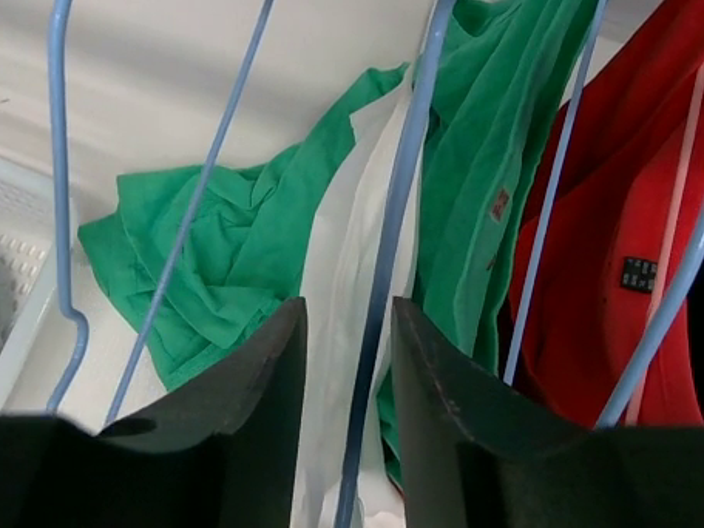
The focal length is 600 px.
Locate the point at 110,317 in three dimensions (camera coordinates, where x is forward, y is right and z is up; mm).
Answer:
(522, -209, -46)

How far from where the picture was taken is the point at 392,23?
0.581m

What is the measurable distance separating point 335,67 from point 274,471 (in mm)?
526

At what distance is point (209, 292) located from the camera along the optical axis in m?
0.488

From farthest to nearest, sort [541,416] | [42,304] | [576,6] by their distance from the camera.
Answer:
[42,304] > [576,6] > [541,416]

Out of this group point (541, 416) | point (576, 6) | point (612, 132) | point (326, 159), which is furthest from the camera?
point (326, 159)

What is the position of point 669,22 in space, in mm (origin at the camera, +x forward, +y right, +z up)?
(283, 153, 116)

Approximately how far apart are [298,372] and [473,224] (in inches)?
7.47

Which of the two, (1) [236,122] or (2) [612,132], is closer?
(2) [612,132]

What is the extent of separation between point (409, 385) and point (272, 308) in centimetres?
38.9

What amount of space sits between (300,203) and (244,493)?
44.1cm

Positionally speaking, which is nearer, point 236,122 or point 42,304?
point 42,304

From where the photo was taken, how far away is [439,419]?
79 millimetres

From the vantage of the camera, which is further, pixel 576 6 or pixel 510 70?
pixel 510 70

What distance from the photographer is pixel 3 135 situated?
1.799 feet

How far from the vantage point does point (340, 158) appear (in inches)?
19.98

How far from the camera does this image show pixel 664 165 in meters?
0.265

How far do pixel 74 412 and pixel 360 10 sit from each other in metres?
0.452

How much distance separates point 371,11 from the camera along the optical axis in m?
0.583

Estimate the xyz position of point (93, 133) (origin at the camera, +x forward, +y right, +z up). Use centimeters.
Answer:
(55.2, -24.0, 12.1)

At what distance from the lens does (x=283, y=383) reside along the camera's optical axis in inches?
4.12

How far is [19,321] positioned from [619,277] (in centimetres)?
38.3

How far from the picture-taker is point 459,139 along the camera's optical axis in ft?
1.427
